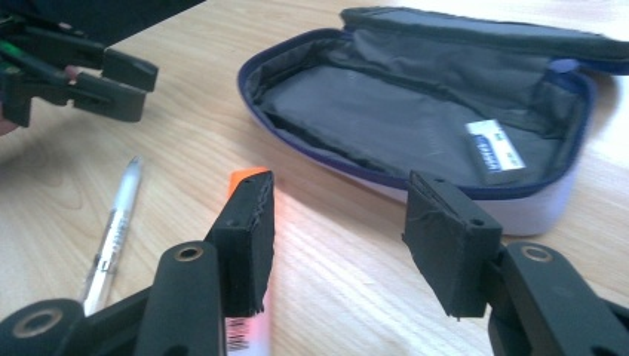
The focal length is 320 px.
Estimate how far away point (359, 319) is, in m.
0.147
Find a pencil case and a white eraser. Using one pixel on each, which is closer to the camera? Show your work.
Pencil case: pixel (414, 110), depth ≈ 22.9 cm
White eraser: pixel (496, 150), depth ≈ 18.0 cm
Compare the depths: 18.0 < 22.9
Answer: white eraser
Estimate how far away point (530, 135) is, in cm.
19.8
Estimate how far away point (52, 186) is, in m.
0.242
